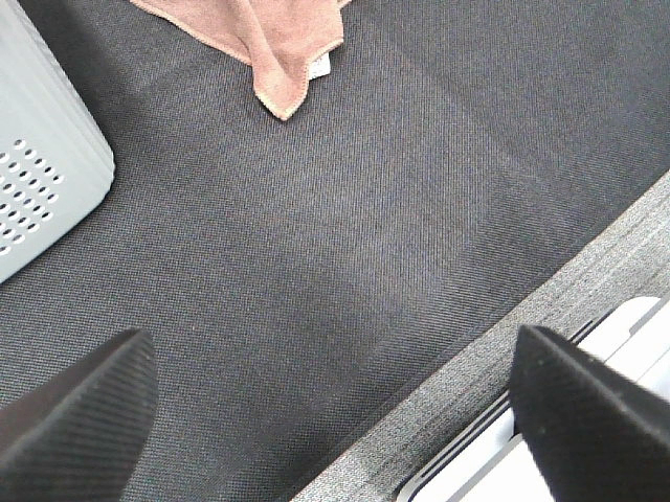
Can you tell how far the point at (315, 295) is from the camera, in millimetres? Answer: 337 millimetres.
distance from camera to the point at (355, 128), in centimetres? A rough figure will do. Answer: 38 centimetres.
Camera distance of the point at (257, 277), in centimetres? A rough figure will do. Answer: 34 centimetres.
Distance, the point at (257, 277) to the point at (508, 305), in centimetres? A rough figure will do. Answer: 16 centimetres.
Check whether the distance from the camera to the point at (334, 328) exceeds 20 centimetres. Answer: Yes.
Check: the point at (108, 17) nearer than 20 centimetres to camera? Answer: No.
